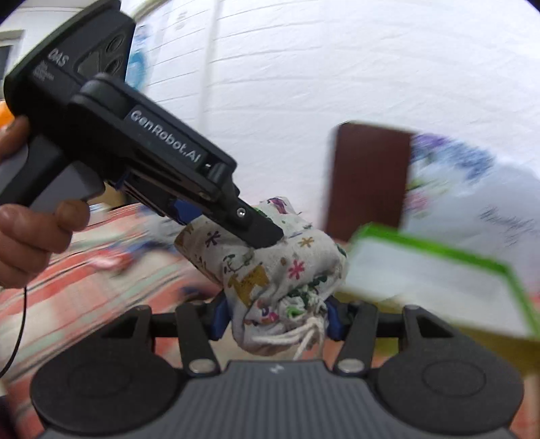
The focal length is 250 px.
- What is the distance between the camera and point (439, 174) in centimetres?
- I'd estimate 37.7 centimetres.
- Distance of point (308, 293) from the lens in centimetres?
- Somewhere near 12.0 centimetres.
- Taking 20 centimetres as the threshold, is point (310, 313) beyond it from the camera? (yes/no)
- No.
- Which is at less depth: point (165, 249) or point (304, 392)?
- Point (304, 392) sits closer.
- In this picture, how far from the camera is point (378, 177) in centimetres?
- It's roughly 43.6 centimetres from the lens.
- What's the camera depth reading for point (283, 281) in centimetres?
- I'd estimate 12.1 centimetres.
